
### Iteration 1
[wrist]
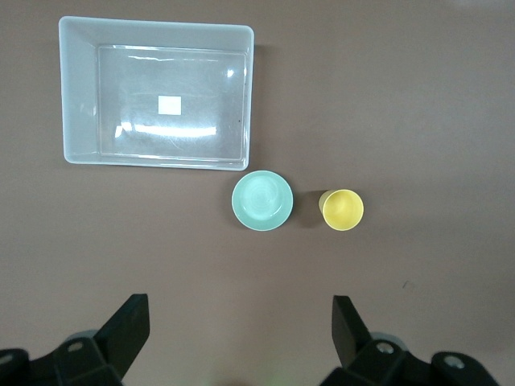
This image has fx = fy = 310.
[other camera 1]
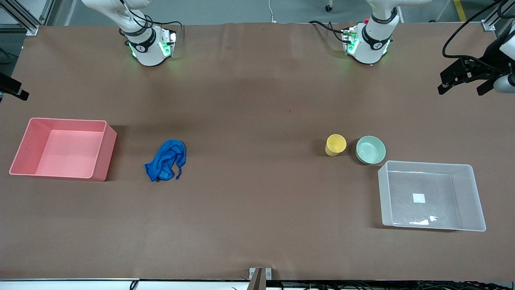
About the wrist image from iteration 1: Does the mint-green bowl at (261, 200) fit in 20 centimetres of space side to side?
Yes

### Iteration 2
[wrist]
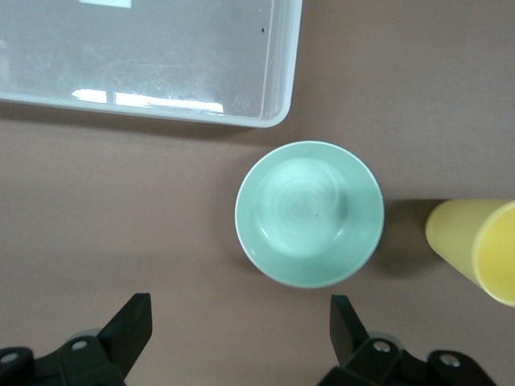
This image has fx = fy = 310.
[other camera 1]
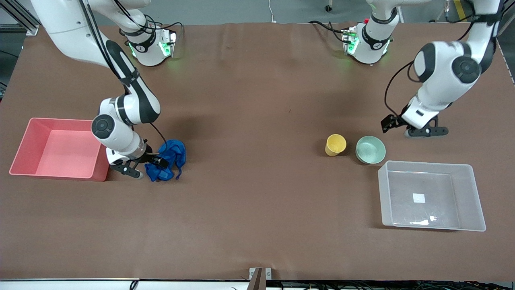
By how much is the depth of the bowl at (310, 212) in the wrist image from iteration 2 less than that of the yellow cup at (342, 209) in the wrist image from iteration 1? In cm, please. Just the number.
32.8
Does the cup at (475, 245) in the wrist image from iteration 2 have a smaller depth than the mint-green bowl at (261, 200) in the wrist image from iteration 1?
Yes
